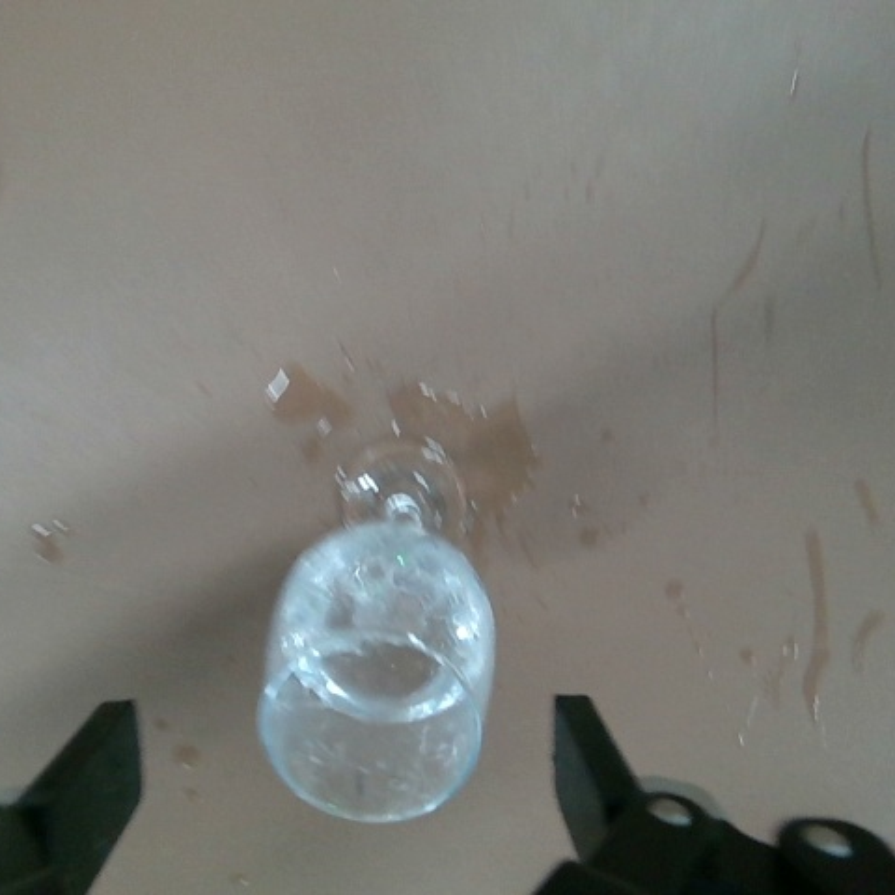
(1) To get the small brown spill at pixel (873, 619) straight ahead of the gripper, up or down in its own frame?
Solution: down
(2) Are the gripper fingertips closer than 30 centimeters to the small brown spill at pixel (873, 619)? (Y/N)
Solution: N
